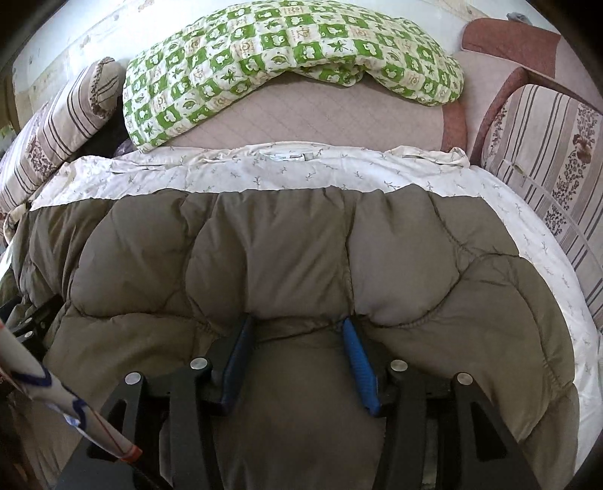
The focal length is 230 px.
The picture puts pixel column 377, row 241 at a depth of 11.9 cm.
The picture puts pixel column 403, row 201 at a depth of 13.8 cm.
The picture puts pixel column 203, row 295 at a depth of 10.5 cm.
The picture puts pixel column 429, row 134 at a depth of 38.9 cm.
The picture puts pixel column 355, row 115 at a depth of 37.5 cm.
The picture puts pixel column 164, row 369 at a depth of 8.3 cm.
